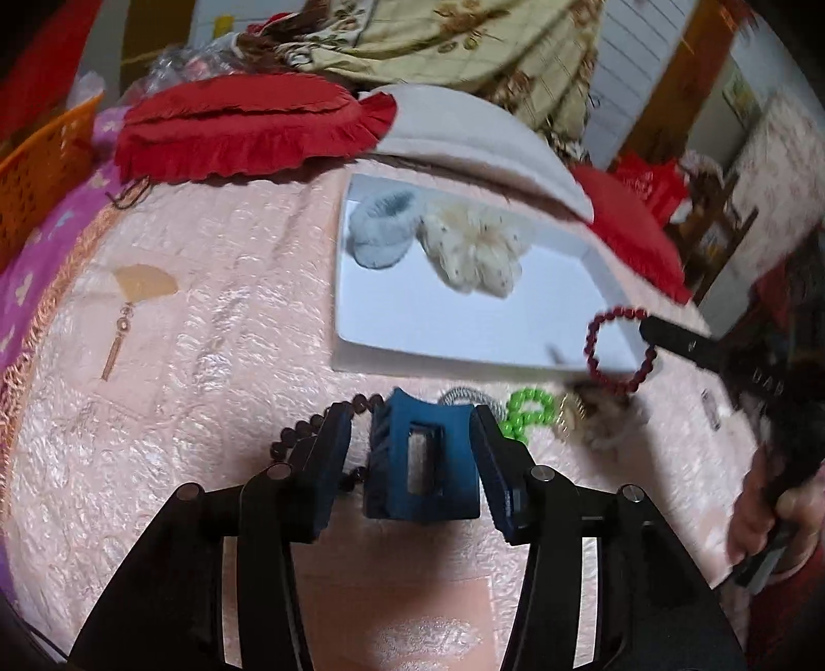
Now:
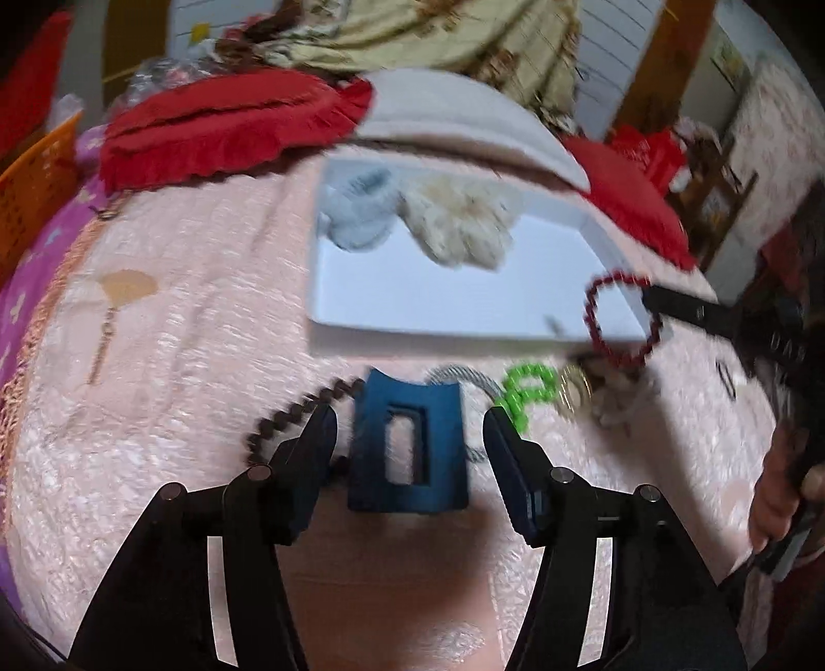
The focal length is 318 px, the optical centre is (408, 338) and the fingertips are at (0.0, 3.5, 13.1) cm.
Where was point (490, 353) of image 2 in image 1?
[497, 378]
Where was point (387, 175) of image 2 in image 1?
[411, 197]
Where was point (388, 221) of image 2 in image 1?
[408, 244]
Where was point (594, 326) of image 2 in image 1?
[593, 358]
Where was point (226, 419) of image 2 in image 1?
[249, 426]
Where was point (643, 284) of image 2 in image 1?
[640, 315]
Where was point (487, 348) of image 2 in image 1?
[494, 373]
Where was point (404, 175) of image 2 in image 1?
[424, 197]
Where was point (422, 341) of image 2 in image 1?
[436, 363]
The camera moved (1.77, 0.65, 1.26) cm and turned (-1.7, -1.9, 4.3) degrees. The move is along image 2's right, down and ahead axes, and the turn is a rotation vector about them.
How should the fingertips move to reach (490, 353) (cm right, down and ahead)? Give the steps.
Match in image 1: (497, 378)
Lens distortion: small
With the camera's turn undone = (497, 378) rotated by (1.7, 1.9, -4.3) degrees = (511, 362)
Shift in x = 511 - 490 = 21 px
Pixels from centre = 511 - 408 = 103 px
Depth = (focal length · move right - pixels from centre · move ahead) / shift = (318 · 1.77 - 103 · 1.26) / 21 = (562.86 - 129.78) / 21 = 433.08 / 21 = 20.6 cm
Right of the camera ≈ 5.5 cm
Down from the camera ≈ 1.0 cm
Offset = (right, down, depth) - fingertips = (5.5, 1.0, 20.6) - (0.0, 3.5, 13.1) = (5.5, -2.5, 7.5) cm
Between the fingers? no
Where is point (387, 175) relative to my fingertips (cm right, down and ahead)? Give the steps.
Match in image 1: (411, 197)
Lens distortion: small
With the camera's turn undone = (411, 197) rotated by (1.7, 1.9, -4.3) degrees = (411, 185)
Shift in x = 411 - 387 = 24 px
Pixels from centre = 411 - 408 = 3 px
Depth = (focal length · move right - pixels from centre · move ahead) / shift = (318 · 1.77 - 3 · 1.26) / 24 = (562.86 - 3.78) / 24 = 559.08 / 24 = 23.3 cm
Right of the camera ≈ -1.7 cm
Down from the camera ≈ -13.1 cm
Offset = (right, down, depth) - fingertips = (-1.7, -13.1, 23.3) - (0.0, 3.5, 13.1) = (-1.7, -16.6, 10.2) cm
Between the fingers? no
